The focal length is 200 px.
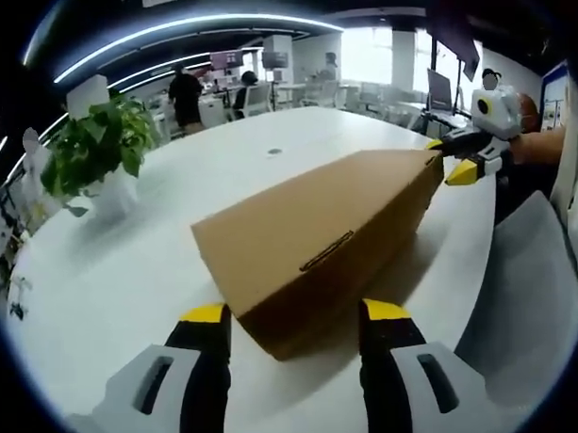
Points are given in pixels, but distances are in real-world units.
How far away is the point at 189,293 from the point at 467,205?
23.09 inches

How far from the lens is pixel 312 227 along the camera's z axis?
132 mm

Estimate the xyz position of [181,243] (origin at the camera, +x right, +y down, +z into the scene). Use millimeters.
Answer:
(-188, 47, 310)

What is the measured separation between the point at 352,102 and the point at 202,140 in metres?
4.67

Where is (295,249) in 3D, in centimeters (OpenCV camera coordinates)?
(0.4, 2.0, 11.6)

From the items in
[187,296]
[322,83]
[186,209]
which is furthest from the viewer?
[322,83]

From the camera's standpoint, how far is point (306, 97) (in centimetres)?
306.5

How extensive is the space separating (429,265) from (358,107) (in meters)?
5.08

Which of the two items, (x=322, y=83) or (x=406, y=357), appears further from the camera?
(x=322, y=83)

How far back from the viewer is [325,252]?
0.11 metres

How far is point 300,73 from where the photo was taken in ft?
17.45

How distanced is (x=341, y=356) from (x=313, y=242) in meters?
0.15

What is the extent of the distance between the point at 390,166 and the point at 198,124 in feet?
9.40

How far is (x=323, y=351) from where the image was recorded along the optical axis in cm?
17.5

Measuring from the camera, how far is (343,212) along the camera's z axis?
0.14 metres

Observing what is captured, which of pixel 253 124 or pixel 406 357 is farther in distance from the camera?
pixel 253 124

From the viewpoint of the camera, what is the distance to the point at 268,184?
43.5cm

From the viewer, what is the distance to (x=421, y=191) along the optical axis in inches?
7.02

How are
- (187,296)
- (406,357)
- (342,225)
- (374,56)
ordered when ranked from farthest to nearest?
(374,56), (187,296), (342,225), (406,357)

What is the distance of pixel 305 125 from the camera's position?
2.616 feet

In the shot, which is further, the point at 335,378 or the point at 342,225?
the point at 335,378

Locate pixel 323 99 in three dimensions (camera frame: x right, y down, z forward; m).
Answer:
(0.555, -1.918, 2.821)

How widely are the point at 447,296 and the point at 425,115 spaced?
3.231ft
